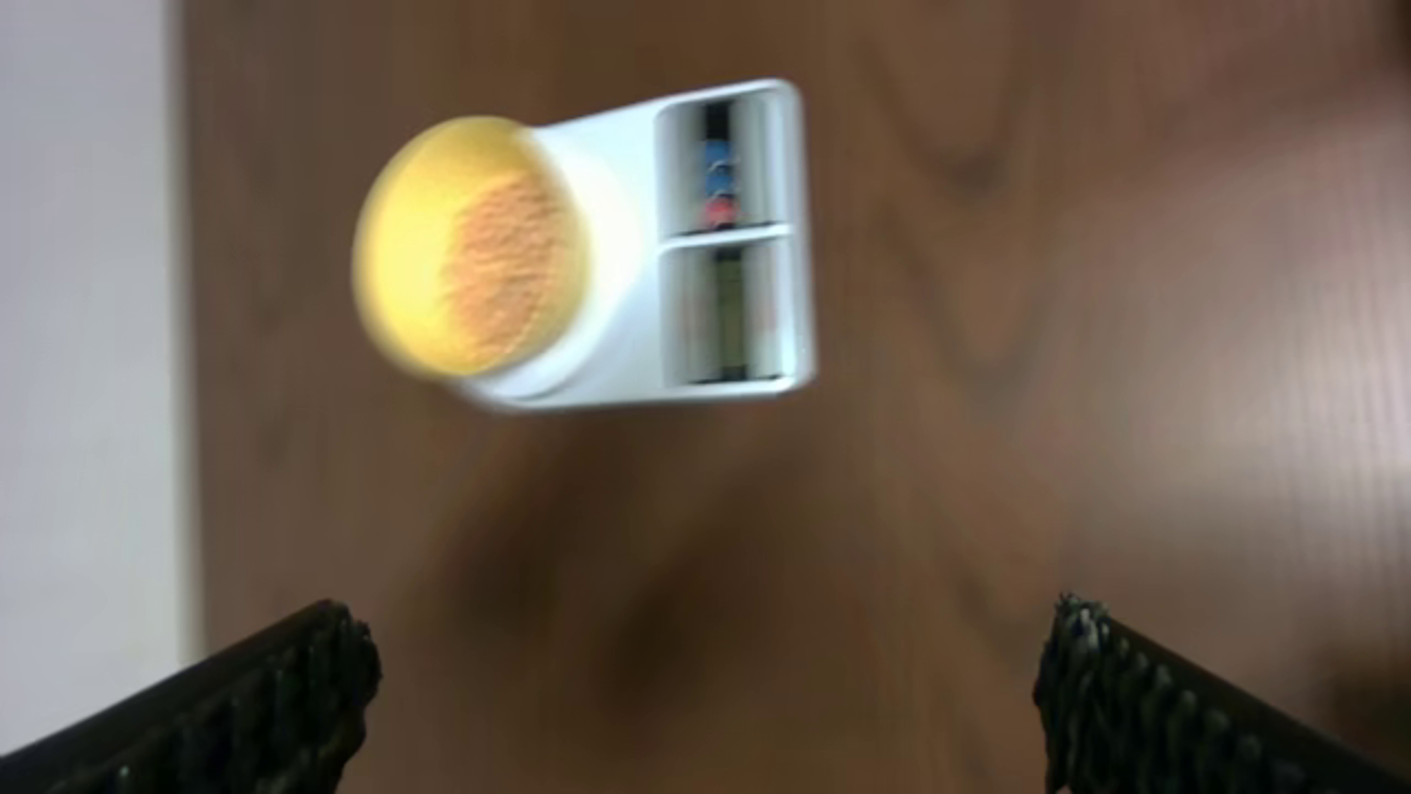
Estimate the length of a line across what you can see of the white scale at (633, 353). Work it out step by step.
Physical size ≈ 15.3 cm
Opposite edges: (621, 108), (638, 401)
Apparent size = √((638 − 621)² + (401 − 108)²) = 293 px
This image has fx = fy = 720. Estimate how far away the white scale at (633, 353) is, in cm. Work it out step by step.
Depth = focal length × physical size / apparent size = 720 × 15.3 / 293 = 37.6 cm
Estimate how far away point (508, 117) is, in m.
0.43
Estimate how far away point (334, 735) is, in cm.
9.1
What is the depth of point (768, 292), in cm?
33.6
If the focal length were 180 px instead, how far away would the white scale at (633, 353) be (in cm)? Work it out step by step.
Depth = focal length × physical size / apparent size = 180 × 15.3 / 293 = 9.4 cm
